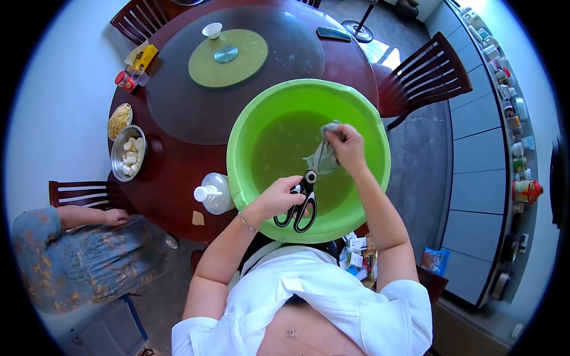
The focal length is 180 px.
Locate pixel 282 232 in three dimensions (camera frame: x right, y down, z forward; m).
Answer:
(-0.008, 0.111, 0.393)

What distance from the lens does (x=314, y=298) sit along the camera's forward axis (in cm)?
19.3

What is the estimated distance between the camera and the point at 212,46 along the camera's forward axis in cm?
57.1

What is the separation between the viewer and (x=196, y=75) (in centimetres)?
57.0

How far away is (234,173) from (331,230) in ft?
0.837

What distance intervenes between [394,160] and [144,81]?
1878mm

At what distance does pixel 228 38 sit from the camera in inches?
22.89

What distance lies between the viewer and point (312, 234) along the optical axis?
39.6 cm

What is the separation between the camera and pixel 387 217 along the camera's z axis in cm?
32.3

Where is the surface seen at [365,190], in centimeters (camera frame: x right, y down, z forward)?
(15.9, 1.8, 34.6)

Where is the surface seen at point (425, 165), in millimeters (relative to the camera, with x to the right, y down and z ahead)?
(1423, -171, 1473)

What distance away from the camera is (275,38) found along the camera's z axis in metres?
0.593

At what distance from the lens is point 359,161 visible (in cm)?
34.6

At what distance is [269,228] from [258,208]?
10.4 cm

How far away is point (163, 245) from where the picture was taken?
919mm

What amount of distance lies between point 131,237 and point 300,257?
2.665ft

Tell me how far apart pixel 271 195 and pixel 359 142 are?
205mm
